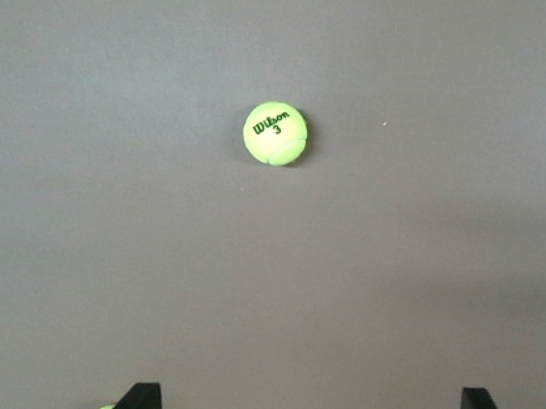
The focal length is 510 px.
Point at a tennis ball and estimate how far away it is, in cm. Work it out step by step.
Location: (274, 128)
Edge pixels: (243, 133), (307, 133)
Apparent size = 307 − 243 = 64 px
True size ≈ 6.8 cm
Distance from the camera = focal length × true size / apparent size = 510 × 6.8 / 64 = 54.2 cm
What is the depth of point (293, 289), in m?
0.620
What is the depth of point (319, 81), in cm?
58.1
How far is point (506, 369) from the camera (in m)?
0.629
